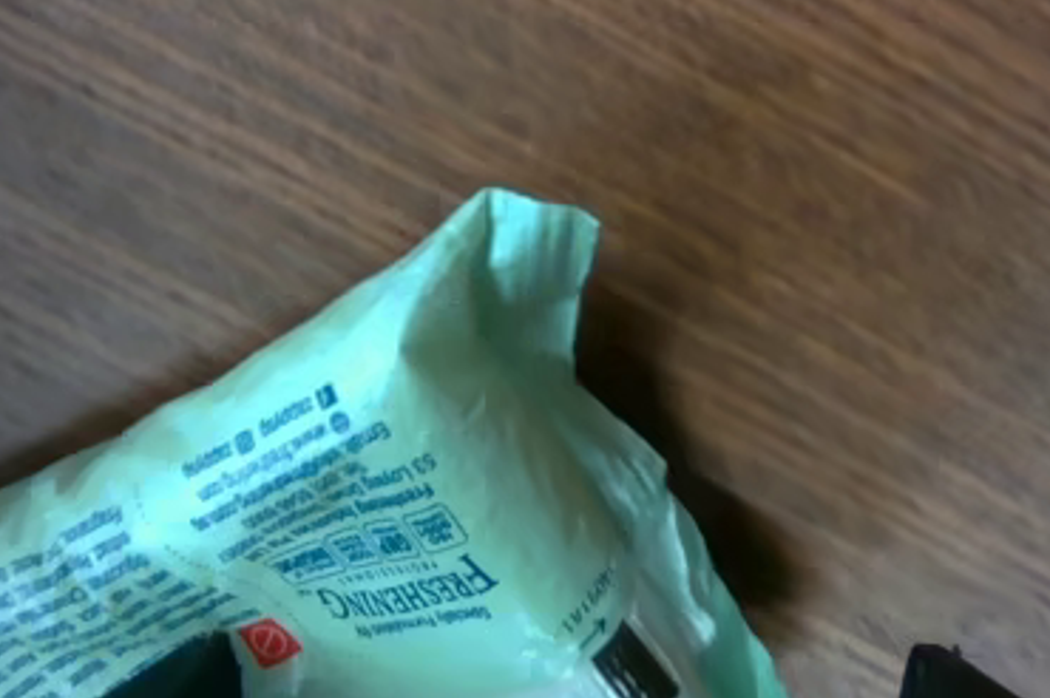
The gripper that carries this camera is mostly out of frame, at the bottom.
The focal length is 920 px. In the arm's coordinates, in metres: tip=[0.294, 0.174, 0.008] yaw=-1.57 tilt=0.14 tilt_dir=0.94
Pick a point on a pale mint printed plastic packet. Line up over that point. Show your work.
Pale mint printed plastic packet: at (390, 506)
Going straight down, the gripper lands at: (565, 687)
Error right in the image ≈ -0.013 m
Error up in the image ≈ 0.028 m
Image right, in the arm's axes = (cos(yaw), sin(yaw)) = (cos(-1.57), sin(-1.57)) = (0.001, -1.000)
Image up, in the arm's axes = (-sin(yaw), cos(yaw)) = (1.000, 0.001)
Move = error right · image right + error up · image up = -0.013 · (0.001, -1.000) + 0.028 · (1.000, 0.001) = (0.028, 0.013) m
New position = tip + move = (0.294, 0.174) + (0.028, 0.013) = (0.322, 0.187) m
Length of the move = √(0.028² + 0.013²) = 0.031 m
Lined up before the move (within 0.02 m)? 0.031 ≥ 0.02, so no
